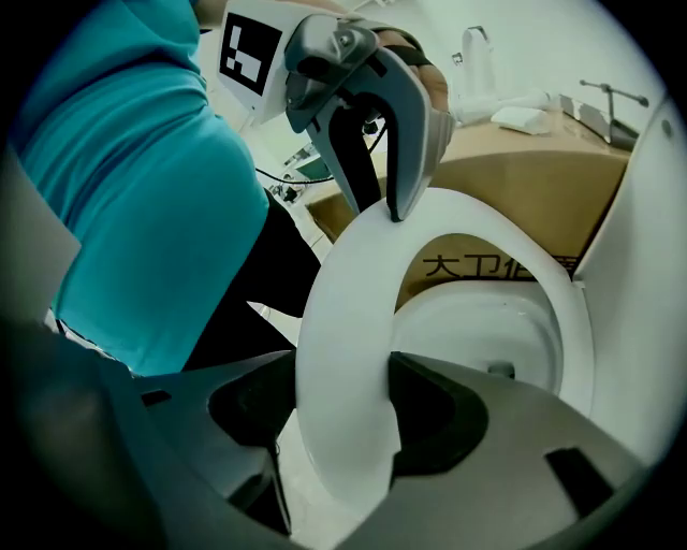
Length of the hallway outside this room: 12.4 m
1. Order the point at x=453, y=213 and the seat at x=345, y=323 by distance to the camera: which is closest?
seat at x=345, y=323
2. What's the distance from my viewpoint to the point at x=316, y=163? [m]
2.783
3. distance the point at x=381, y=245 and the seat at x=345, y=323
[m]
0.061
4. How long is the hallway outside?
12.4 m
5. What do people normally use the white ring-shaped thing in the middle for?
It is for sitting on when using the toilet.
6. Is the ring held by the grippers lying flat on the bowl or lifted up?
It is lifted up off the bowl.
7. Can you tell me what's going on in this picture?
A person in a turquoise top is using hand-held grippers to hold a white toilet seat over a toilet bowl, with a cardboard box behind it.
8. So how far away from us is the point at x=303, y=169 in this picture? [m]
3.058
